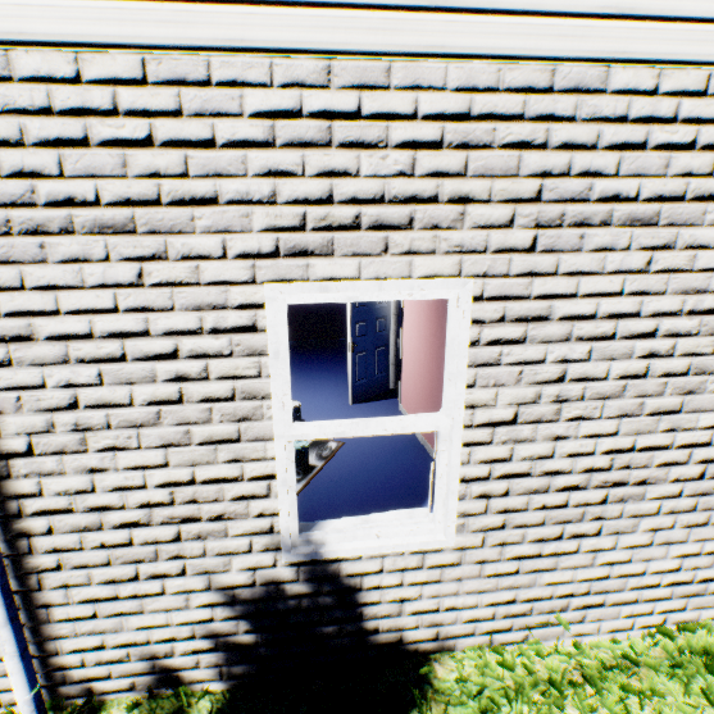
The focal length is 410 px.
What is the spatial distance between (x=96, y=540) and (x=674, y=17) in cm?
381

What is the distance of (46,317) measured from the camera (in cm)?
183

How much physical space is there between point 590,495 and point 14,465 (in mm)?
3227

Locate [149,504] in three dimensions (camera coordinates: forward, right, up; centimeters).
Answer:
(214, -112, -80)

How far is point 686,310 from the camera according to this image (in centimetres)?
235

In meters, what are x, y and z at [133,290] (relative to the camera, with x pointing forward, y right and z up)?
(1.86, -1.04, 0.31)

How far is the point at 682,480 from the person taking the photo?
8.71 feet

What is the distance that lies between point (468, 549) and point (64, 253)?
2695 millimetres

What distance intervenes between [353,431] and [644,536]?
2.08 metres

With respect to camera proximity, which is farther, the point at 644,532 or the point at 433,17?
the point at 644,532

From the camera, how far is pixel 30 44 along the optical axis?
1.58 m

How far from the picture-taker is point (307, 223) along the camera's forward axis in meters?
1.92

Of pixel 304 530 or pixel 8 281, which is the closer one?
pixel 8 281

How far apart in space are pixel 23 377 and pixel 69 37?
146 centimetres

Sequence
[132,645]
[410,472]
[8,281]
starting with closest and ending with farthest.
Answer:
[8,281], [132,645], [410,472]

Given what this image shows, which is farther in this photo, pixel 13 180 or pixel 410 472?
pixel 410 472

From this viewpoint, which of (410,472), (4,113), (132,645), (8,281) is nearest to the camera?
(4,113)

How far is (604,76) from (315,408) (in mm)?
6024

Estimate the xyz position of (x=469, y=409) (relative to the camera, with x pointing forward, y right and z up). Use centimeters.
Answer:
(230, 62, -29)

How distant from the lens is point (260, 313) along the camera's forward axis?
1984 mm

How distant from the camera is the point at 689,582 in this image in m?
2.90

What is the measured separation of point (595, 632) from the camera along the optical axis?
2887 mm

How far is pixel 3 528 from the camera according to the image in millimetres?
2040
